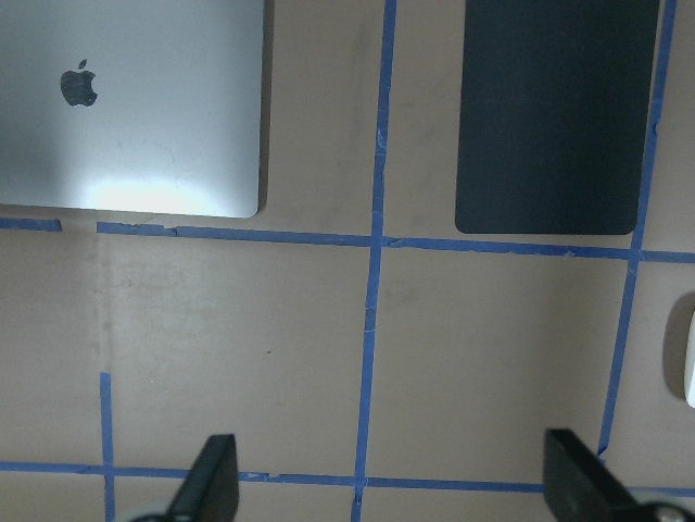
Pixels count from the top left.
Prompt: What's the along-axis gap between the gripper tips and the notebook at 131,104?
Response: 287 mm

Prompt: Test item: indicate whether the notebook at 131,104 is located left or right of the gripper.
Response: Left

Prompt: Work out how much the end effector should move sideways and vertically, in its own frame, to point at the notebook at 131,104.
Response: Left 198 mm, up 159 mm

